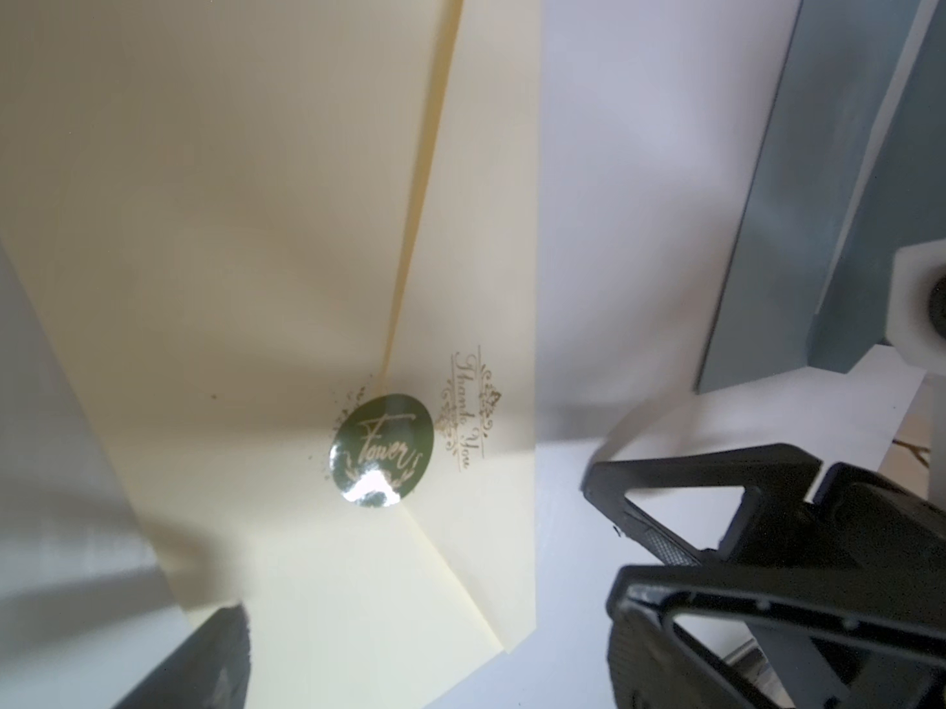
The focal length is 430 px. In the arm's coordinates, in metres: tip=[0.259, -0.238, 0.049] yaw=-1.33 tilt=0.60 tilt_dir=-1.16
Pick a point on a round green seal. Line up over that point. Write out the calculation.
Round green seal: pixel (382, 443)
Spot straight below the gripper: (360, 536)
Gap right in the picture ~ 0.008 m
Gap up in the picture ~ 0.027 m
Picture right, in the arm's axes = (cos(yaw), sin(yaw)) = (cos(-1.33), sin(-1.33)) = (0.238, -0.971)
Picture up, in the arm's axes = (-sin(yaw), cos(yaw)) = (0.971, 0.238)
Move = gap right * picture right + gap up * picture up = 0.008 * (0.238, -0.971) + 0.027 * (0.971, 0.238) = (0.028, -0.001) m
Goal = tip + move = (0.259, -0.238) + (0.028, -0.001) = (0.287, -0.239) m
Distance to move = sqrt(0.028**2 + (-0.001)**2) = 0.028 m
Already lined up (within 0.02 m)? 0.028 >= 0.02, so no
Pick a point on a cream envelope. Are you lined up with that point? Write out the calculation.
Cream envelope: pixel (188, 143)
Spot straight below the gripper: (360, 536)
Gap right in the picture ~ -0.027 m
Gap up in the picture ~ 0.092 m
Picture right, in the arm's axes = (cos(yaw), sin(yaw)) = (cos(-1.33), sin(-1.33)) = (0.238, -0.971)
Picture up, in the arm's axes = (-sin(yaw), cos(yaw)) = (0.971, 0.238)
Move = gap right * picture right + gap up * picture up = -0.027 * (0.238, -0.971) + 0.092 * (0.971, 0.238) = (0.083, 0.048) m
Goal = tip + move = (0.259, -0.238) + (0.083, 0.048) = (0.342, -0.190) m
Distance to move = sqrt(0.083**2 + 0.048**2) = 0.096 m
Lined up (within 0.02 m)? 0.096 >= 0.02, so no
